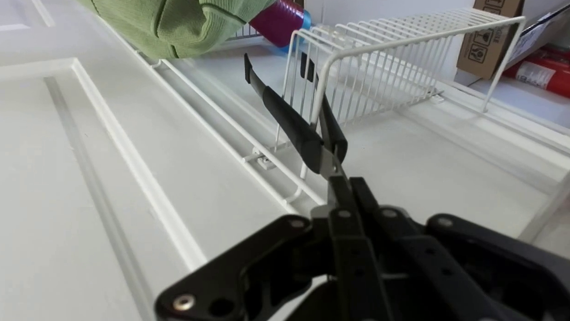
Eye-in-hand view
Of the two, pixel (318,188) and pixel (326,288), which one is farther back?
pixel (318,188)
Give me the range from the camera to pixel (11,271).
20.7cm
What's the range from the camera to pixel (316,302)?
8.6cm
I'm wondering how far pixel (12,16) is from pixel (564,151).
81.0cm
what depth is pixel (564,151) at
35.3cm
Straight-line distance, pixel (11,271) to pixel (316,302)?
21.6cm
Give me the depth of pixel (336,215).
12.6cm
